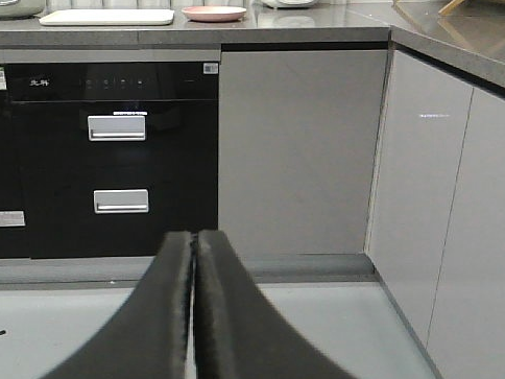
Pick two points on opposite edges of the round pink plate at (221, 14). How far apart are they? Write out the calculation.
Actual size ≈ 17.7 cm
Endpoints: (184, 14), (244, 14)
Size in the image = 244 − 184 = 60 px
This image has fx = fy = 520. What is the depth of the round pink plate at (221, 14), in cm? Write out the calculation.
Distance = focal length × actual size / size in the image = 520 × 17.7 / 60 = 153.4 cm
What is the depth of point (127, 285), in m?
1.663
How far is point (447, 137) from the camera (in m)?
1.124
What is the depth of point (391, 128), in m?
1.428
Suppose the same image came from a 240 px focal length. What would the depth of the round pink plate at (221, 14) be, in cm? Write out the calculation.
Distance = focal length × actual size / size in the image = 240 × 17.7 / 60 = 70.8 cm
